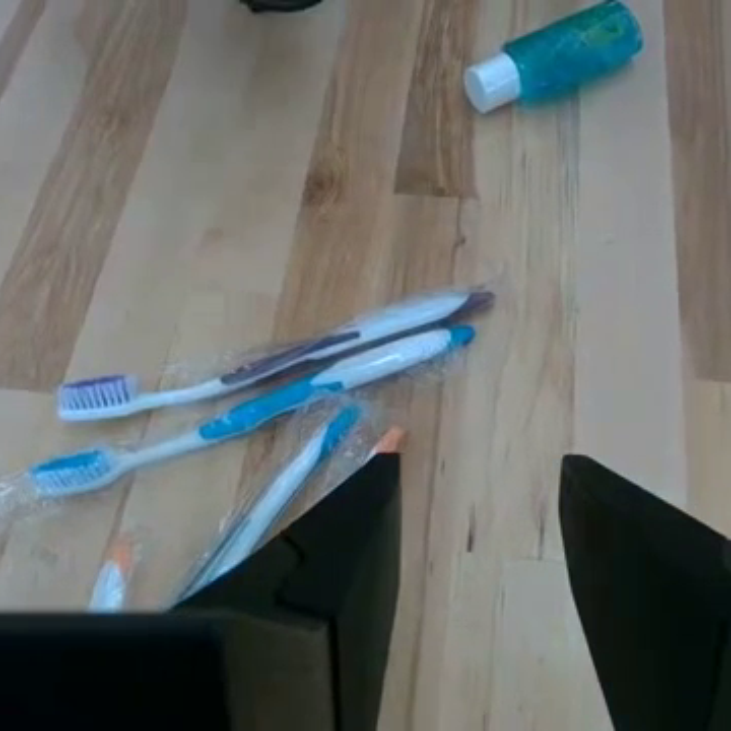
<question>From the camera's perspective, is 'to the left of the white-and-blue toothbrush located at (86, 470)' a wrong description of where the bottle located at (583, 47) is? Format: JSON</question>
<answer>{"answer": "yes"}</answer>
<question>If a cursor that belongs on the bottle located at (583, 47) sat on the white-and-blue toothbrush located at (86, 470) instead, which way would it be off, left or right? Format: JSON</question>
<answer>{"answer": "left"}</answer>
